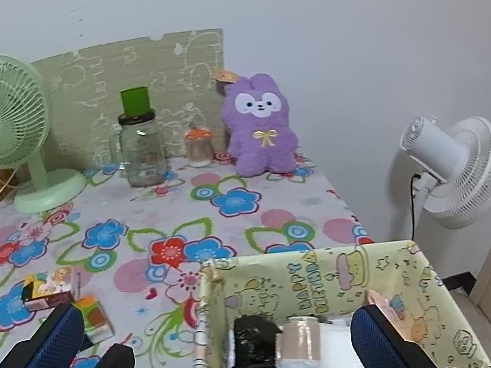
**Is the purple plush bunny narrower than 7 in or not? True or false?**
true

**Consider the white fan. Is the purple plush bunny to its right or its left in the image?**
left

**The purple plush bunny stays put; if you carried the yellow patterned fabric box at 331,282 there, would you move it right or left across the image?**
left

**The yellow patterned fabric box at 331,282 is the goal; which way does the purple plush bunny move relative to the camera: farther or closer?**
closer

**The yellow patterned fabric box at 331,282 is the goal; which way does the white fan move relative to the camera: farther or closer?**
closer

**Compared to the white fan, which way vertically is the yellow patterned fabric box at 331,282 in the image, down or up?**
down

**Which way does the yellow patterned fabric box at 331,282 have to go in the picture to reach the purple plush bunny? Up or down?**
up

